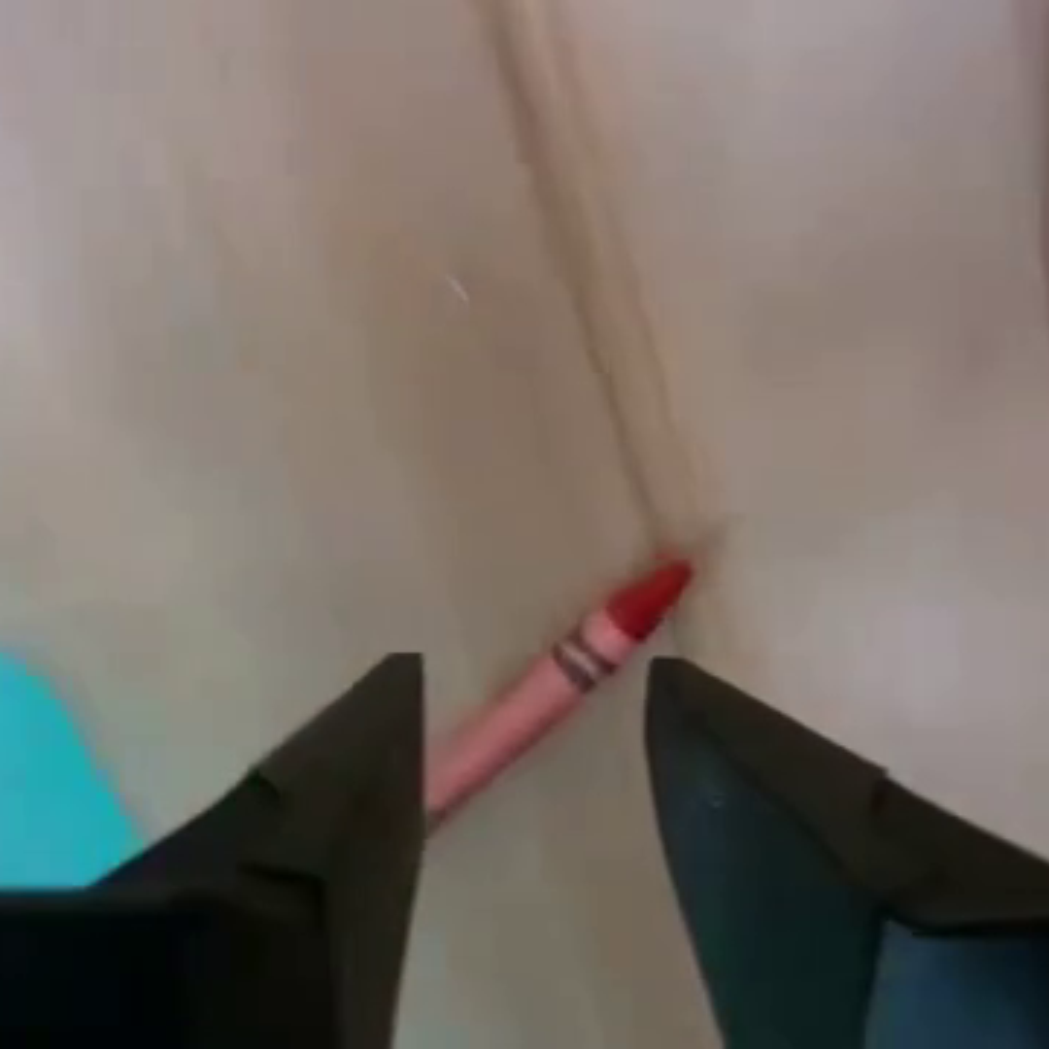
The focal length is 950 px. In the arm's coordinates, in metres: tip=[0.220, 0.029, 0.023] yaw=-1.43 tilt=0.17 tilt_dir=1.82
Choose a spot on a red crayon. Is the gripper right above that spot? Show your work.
Red crayon: at (540, 700)
Going straight down, the gripper lands at: (561, 581)
Offset right in the picture: about -0.002 m
Offset up in the picture: about -0.020 m
Picture right, in the arm's axes = (cos(yaw), sin(yaw)) = (cos(-1.43), sin(-1.43)) = (0.140, -0.990)
Picture up, in the arm's axes = (-sin(yaw), cos(yaw)) = (0.990, 0.140)
Move = offset right * picture right + offset up * picture up = -0.002 * (0.140, -0.990) + (-0.020) * (0.990, 0.140) = (-0.020, -0.001) m
Goal = tip + move = (0.220, 0.029) + (-0.020, -0.001) = (0.200, 0.028) m
Distance to move = sqrt((-0.020)^2 + (-0.001)^2) = 0.02002 m
Lined up (within 0.02 m)? 0.02002 >= 0.02, so no
